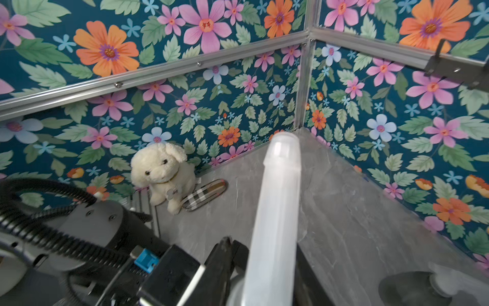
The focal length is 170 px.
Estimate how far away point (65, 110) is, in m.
0.42
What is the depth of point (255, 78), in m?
0.65
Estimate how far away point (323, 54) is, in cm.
64.6
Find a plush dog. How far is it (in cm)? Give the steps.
Pixel: (162, 170)
Edges: (134, 154), (191, 192)
Apparent size = √((191 - 134)² + (192 - 154)²) = 69 px
True size ≈ 21.7 cm
Depth = focal length · true size / apparent size = 170 · 21.7 / 69 = 53.5 cm
